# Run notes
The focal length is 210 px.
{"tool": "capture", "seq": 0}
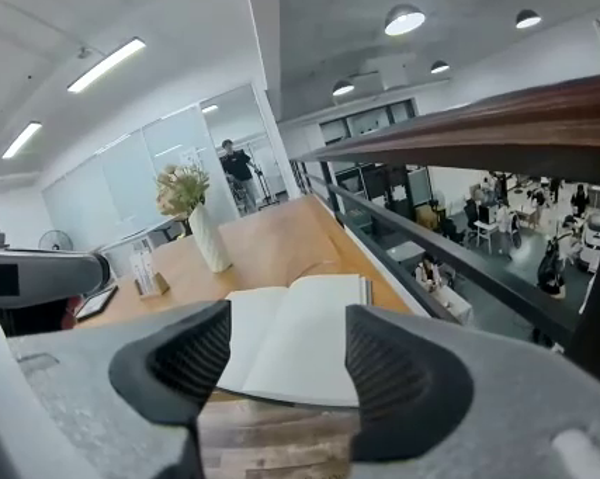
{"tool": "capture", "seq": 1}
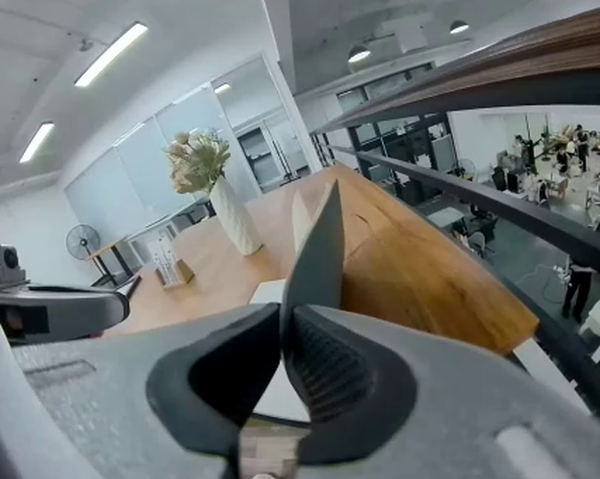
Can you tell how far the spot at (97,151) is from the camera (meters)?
roughly 2.79 metres

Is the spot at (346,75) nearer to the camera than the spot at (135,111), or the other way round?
the spot at (135,111)

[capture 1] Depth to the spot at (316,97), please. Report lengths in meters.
roughly 4.95 metres

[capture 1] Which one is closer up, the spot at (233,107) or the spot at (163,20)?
the spot at (163,20)

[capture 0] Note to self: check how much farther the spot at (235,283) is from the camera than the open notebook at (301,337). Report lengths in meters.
roughly 0.22 metres

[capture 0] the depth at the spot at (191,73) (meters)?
roughly 2.42 metres

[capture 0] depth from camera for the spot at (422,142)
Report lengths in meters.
roughly 0.27 metres

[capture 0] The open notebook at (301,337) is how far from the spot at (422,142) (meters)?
roughly 0.33 metres

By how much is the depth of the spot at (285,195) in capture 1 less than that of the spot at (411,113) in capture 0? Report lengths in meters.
4.64 metres

